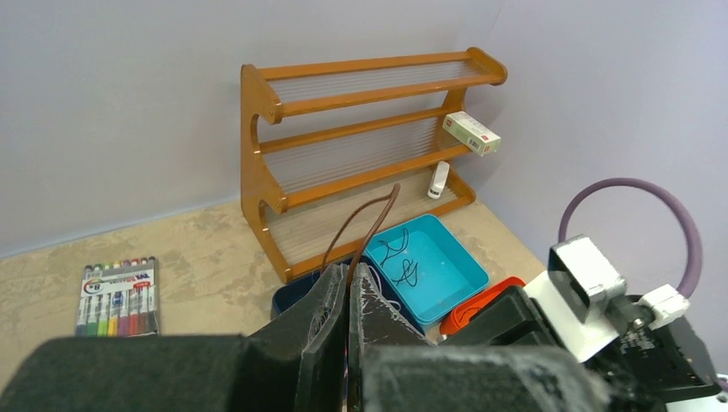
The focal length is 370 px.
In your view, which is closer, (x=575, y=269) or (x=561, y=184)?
(x=575, y=269)

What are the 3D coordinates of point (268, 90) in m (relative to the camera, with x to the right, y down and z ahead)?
(-0.128, -0.150, 0.464)

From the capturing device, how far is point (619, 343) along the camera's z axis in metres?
0.255

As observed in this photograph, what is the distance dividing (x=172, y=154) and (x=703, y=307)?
92.0 centimetres

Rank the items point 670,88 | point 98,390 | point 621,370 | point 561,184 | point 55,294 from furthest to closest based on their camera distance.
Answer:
1. point 561,184
2. point 670,88
3. point 55,294
4. point 621,370
5. point 98,390

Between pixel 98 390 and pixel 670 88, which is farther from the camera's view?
pixel 670 88

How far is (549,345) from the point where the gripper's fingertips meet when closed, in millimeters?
159

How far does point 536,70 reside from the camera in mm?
754

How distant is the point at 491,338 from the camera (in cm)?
24.6

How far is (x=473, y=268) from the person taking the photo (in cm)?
70.6

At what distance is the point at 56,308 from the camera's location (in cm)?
51.8

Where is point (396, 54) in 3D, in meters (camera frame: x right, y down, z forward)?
(0.050, -0.293, 0.696)

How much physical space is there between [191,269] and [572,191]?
2.433 ft

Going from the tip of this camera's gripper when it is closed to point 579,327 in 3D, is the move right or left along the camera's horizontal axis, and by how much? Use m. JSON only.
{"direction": "right", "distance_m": 0.140}

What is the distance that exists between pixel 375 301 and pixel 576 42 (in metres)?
0.770

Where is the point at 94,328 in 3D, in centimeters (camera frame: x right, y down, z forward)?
(-37.8, 16.3, 50.1)

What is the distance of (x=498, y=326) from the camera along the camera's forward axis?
0.247m

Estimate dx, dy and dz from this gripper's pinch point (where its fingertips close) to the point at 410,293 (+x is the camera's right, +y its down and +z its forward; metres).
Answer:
(0.083, 0.130, 0.529)

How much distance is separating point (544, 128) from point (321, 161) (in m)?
0.471

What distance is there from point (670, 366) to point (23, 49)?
65.4cm

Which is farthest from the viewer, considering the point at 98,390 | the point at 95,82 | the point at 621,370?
the point at 95,82

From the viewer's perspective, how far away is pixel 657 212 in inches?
25.29

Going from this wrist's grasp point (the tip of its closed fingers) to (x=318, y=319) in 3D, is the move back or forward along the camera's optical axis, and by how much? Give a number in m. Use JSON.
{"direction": "back", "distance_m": 0.060}

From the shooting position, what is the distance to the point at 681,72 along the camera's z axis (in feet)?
1.866

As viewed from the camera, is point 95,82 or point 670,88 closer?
point 95,82

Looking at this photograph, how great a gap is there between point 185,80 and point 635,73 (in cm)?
71.8

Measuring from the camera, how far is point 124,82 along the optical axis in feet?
1.555
